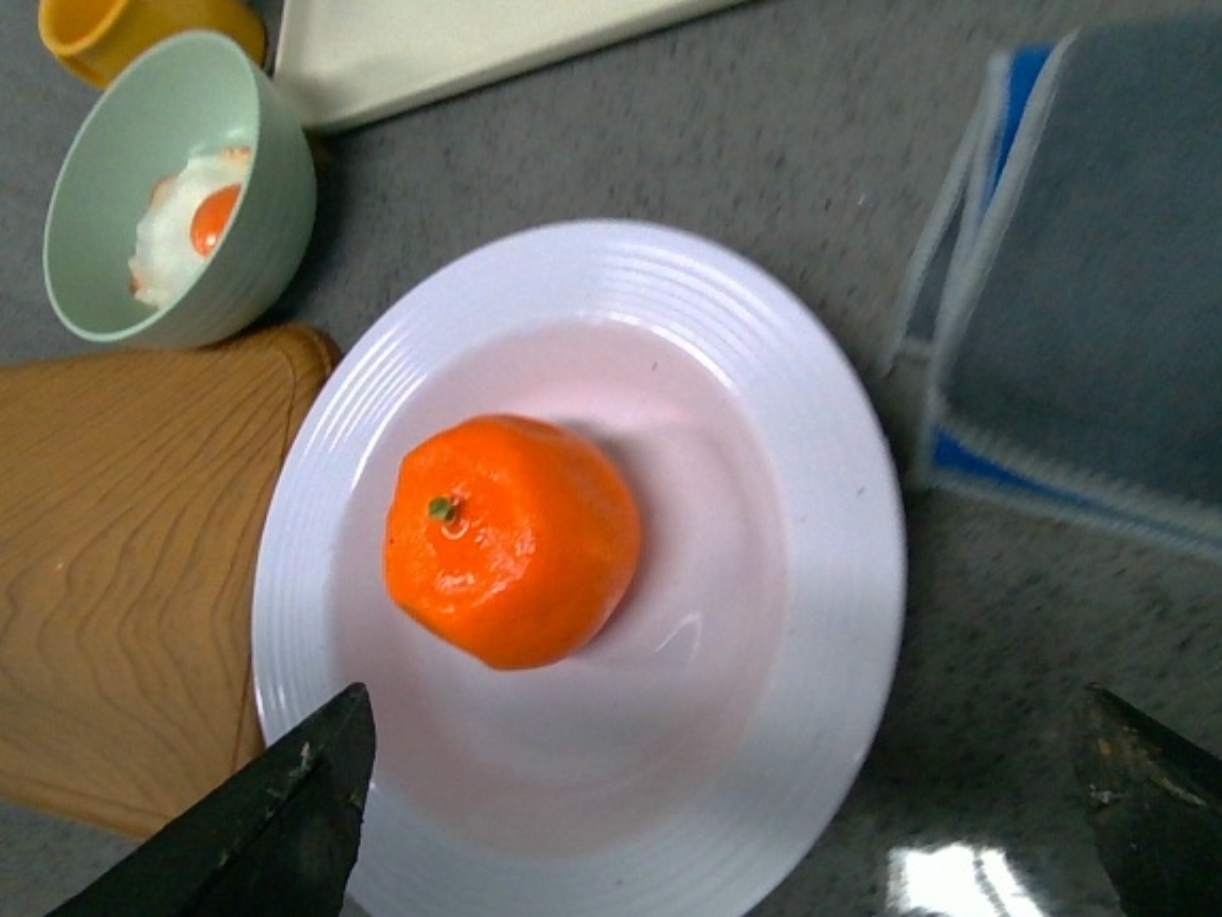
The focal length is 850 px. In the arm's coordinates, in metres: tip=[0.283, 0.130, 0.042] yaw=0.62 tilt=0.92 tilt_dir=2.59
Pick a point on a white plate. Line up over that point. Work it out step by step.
White plate: pixel (579, 815)
Where the gripper would land: (908, 749)
Gap right in the image ≈ -0.087 m
Gap up in the image ≈ -0.019 m
Image right, in the arm's axes = (cos(yaw), sin(yaw)) = (cos(0.62), sin(0.62)) = (0.814, 0.581)
Image up, in the arm's axes = (-sin(yaw), cos(yaw)) = (-0.581, 0.814)
Move = gap right × image right + gap up × image up = -0.087 × (0.814, 0.581) + (-0.019) × (-0.581, 0.814) = (-0.060, -0.066) m
New position = tip + move = (0.283, 0.130) + (-0.060, -0.066) = (0.223, 0.064) m
Distance to move = √((-0.060)² + (-0.066)²) = 0.089 m
Already lined up (within 0.02 m)? 0.089 ≥ 0.02, so no
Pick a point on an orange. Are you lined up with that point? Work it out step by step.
Orange: pixel (512, 517)
Where the gripper would land: (908, 749)
Gap right in the image ≈ -0.085 m
Gap up in the image ≈ 0.056 m
Image right, in the arm's axes = (cos(yaw), sin(yaw)) = (cos(0.62), sin(0.62)) = (0.814, 0.581)
Image up, in the arm's axes = (-sin(yaw), cos(yaw)) = (-0.581, 0.814)
Move = gap right × image right + gap up × image up = -0.085 × (0.814, 0.581) + 0.056 × (-0.581, 0.814) = (-0.102, -0.004) m
New position = tip + move = (0.283, 0.130) + (-0.102, -0.004) = (0.181, 0.126) m
Distance to move = √((-0.102)² + (-0.004)²) = 0.102 m
Lined up (within 0.02 m)? 0.102 ≥ 0.02, so no
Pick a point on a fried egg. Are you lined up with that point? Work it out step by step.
Fried egg: pixel (190, 207)
Where the gripper would land: (908, 749)
Gap right in the image ≈ -0.285 m
Gap up in the image ≈ 0.231 m
Image right, in the arm's axes = (cos(yaw), sin(yaw)) = (cos(0.62), sin(0.62)) = (0.814, 0.581)
Image up, in the arm's axes = (-sin(yaw), cos(yaw)) = (-0.581, 0.814)
Move = gap right × image right + gap up × image up = -0.285 × (0.814, 0.581) + 0.231 × (-0.581, 0.814) = (-0.366, 0.022) m
New position = tip + move = (0.283, 0.130) + (-0.366, 0.022) = (-0.083, 0.152) m
Distance to move = √((-0.366)² + 0.022²) = 0.367 m
Lined up (within 0.02 m)? 0.367 ≥ 0.02, so no
